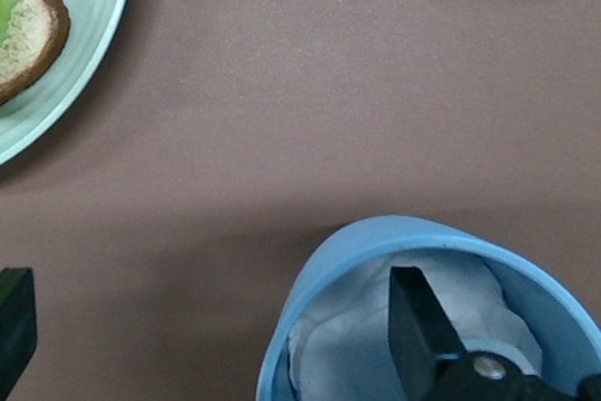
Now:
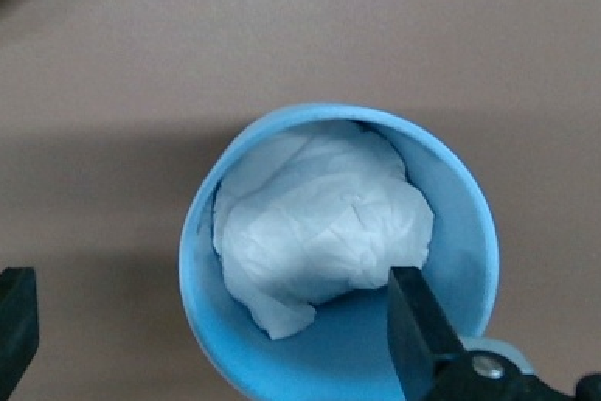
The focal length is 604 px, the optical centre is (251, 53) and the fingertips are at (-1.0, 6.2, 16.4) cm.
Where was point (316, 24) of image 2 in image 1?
[384, 136]
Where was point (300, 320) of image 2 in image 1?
out of view
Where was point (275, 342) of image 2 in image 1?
out of view
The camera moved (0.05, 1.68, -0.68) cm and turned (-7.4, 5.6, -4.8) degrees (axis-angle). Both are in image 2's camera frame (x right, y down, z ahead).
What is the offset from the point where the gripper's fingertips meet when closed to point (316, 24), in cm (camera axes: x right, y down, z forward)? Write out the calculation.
Same point in image 1: (384, 136)
Lens distortion: small
Corrected for the turn = (384, 136) rotated by (7.4, -5.6, 4.8) degrees = (318, 65)
Shift in y = 65 - 24 = 41 px
Pixels from centre = 65 - 53 = 12 px
Depth = (focal length * move down - pixels from centre * move ahead) / shift = (604 * 1.68 - 12 * (-0.68)) / 41 = (1014.72 - (-8.16)) / 41 = 1022.88 / 41 = 24.9 cm
Right of the camera = (x - centre x) * depth / focal length = (316 - 251) * 24.9 / 604 = 2.7 cm
Down from the camera = (y - centre y) * depth / focal length = (24 - 53) * 24.9 / 604 = -1.2 cm
Offset = (right, down, depth) - fingertips = (2.7, -1.2, 24.9) - (-1.0, 6.2, 16.4) = (3.7, -7.4, 8.5) cm
Between the fingers? no
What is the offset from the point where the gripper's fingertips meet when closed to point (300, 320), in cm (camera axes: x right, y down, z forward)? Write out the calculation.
Same point in image 1: out of view, so can't triangulate
Depth by eye: about 17.6 cm
Right of the camera = (x - centre x) * depth / focal length = (300 - 251) * 17.6 / 604 = 1.4 cm
Down from the camera = (y - centre y) * depth / focal length = (320 - 53) * 17.6 / 604 = 7.8 cm
Offset = (right, down, depth) - fingertips = (1.4, 7.8, 17.6) - (-1.0, 6.2, 16.4) = (2.4, 1.6, 1.2) cm
Between the fingers? maybe
